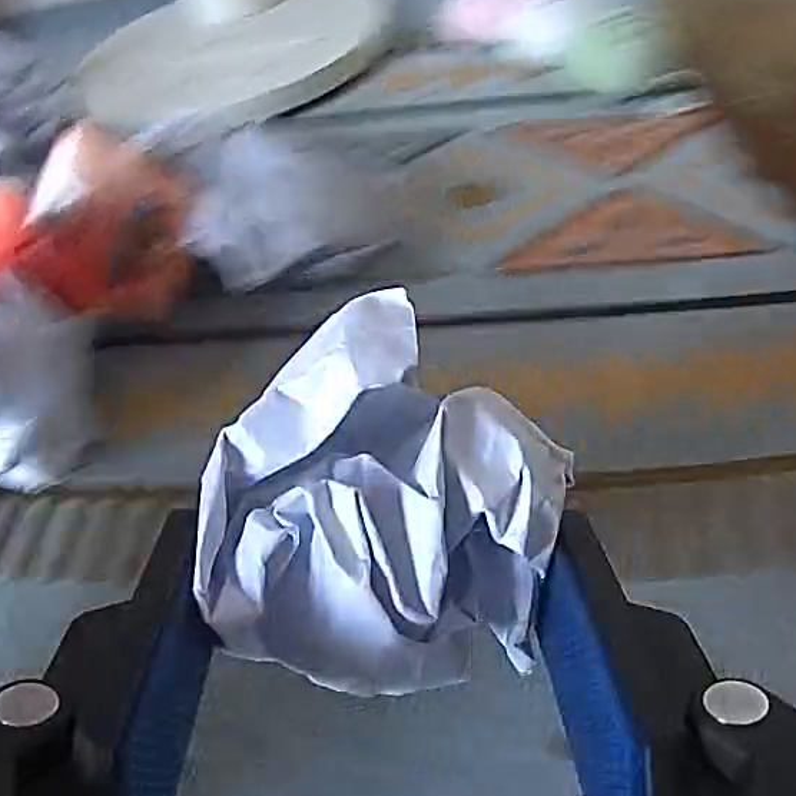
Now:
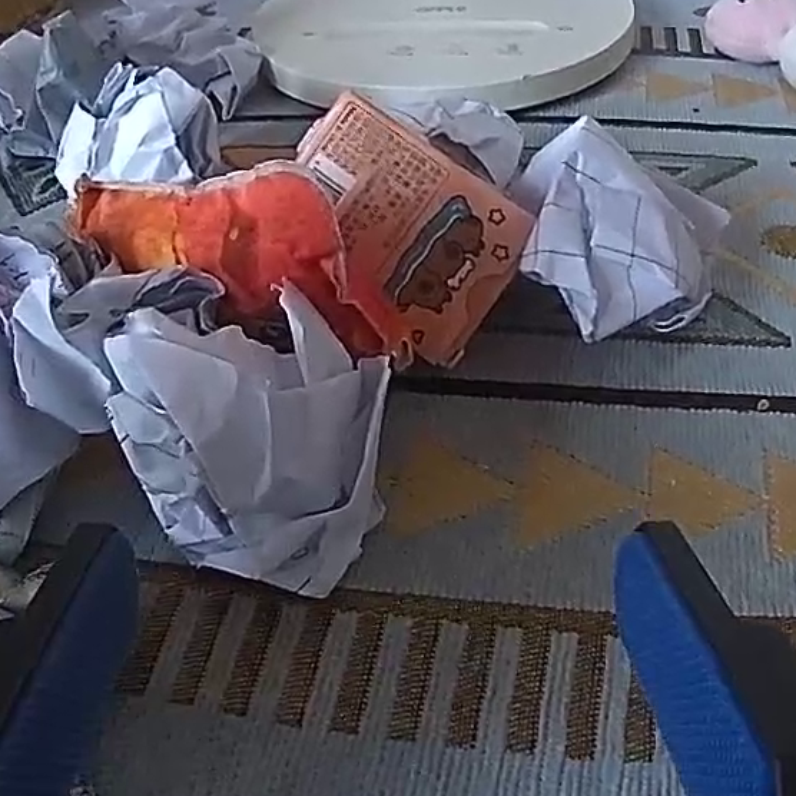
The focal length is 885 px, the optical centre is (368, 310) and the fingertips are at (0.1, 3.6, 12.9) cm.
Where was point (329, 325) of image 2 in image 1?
[41, 295]
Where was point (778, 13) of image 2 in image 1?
out of view
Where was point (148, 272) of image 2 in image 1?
out of view
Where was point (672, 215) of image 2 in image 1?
[339, 185]
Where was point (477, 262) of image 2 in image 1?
[165, 241]
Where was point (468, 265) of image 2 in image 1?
[159, 244]
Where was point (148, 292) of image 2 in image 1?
out of view
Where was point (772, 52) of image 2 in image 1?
[503, 32]
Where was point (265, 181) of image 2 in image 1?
out of view
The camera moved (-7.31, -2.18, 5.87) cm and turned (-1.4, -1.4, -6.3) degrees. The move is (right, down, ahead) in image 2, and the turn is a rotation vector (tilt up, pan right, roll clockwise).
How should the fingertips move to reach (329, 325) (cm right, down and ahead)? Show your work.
Match in image 1: (41, 295)
Lens distortion: too large to triangulate
Depth ≈ 16.6 cm
Right of the camera = (x − centre x) × depth / focal length = (329 − 368) × 16.6 / 885 = -0.7 cm
Down from the camera = (y − centre y) × depth / focal length = (325 − 310) × 16.6 / 885 = 0.3 cm
Offset = (right, down, depth) − fingertips = (-0.7, 0.3, 16.6) − (0.1, 3.6, 12.9) = (-0.8, -3.3, 3.7) cm
Is that point where the fingertips would close? no
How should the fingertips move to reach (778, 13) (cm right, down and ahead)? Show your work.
Match in image 1: out of view, so can't triangulate
Depth ≈ 29.3 cm
Right of the camera ≈ 15.4 cm
Down from the camera ≈ -11.1 cm
Offset = (right, down, depth) − fingertips = (15.4, -11.1, 29.3) − (0.1, 3.6, 12.9) = (15.3, -14.7, 16.4) cm
Is that point where the fingertips would close? no
